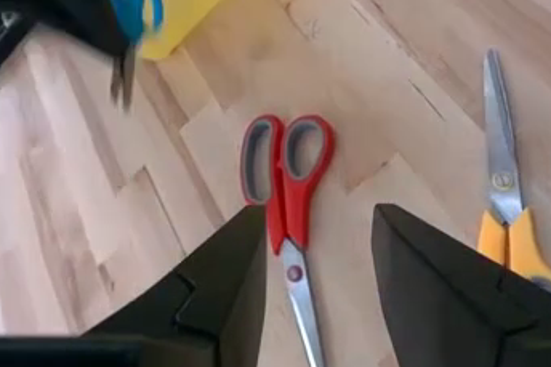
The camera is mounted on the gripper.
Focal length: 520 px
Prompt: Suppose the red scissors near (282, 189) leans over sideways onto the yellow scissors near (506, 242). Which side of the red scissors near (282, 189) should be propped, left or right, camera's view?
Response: Right.

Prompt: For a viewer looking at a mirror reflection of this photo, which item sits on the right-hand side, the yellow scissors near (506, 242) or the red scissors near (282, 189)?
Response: The red scissors.

